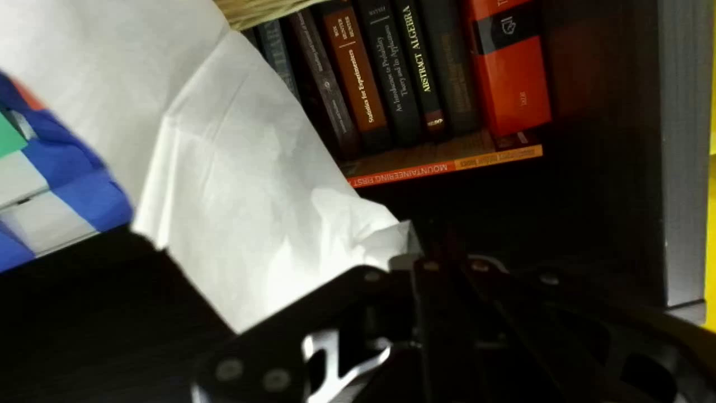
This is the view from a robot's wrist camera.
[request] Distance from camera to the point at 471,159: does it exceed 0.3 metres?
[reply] Yes.
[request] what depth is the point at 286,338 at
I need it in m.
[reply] Roughly 0.092 metres.
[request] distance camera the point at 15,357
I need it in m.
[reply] Roughly 0.573 metres.
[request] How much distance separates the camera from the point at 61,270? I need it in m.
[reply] Roughly 0.709 metres.
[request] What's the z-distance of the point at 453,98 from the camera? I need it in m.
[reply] Roughly 0.393 metres.
